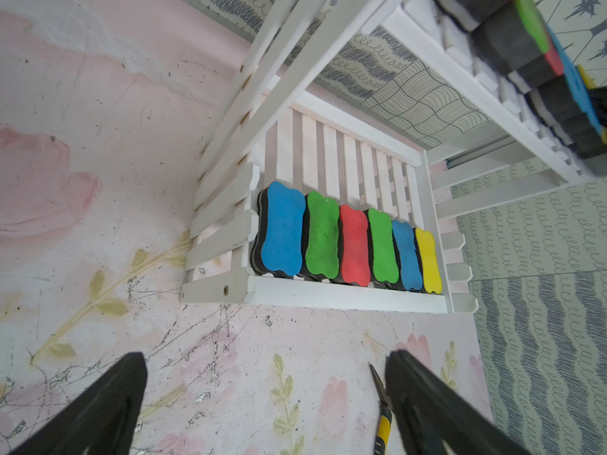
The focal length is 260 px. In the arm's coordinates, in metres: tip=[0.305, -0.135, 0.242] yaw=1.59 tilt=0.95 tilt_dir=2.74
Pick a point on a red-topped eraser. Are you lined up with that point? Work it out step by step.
Red-topped eraser: pixel (353, 220)
Going straight down, the gripper lands at: (164, 341)
Gap right in the picture ≈ 0.136 m
Gap up in the picture ≈ 0.103 m
Picture right, in the arm's axes = (cos(yaw), sin(yaw)) = (cos(1.59), sin(1.59)) = (-0.019, 1.000)
Picture up, in the arm's axes = (-sin(yaw), cos(yaw)) = (-1.000, -0.019)
Move = gap right × picture right + gap up × picture up = 0.136 × (-0.019, 1.000) + 0.103 × (-1.000, -0.019) = (-0.106, 0.134) m
Goal = tip + move = (0.305, -0.135) + (-0.106, 0.134) = (0.199, -0.001) m
Length of the move = √((-0.106)² + 0.134²) = 0.171 m
Lined up (within 0.02 m)? 0.171 ≥ 0.02, so no
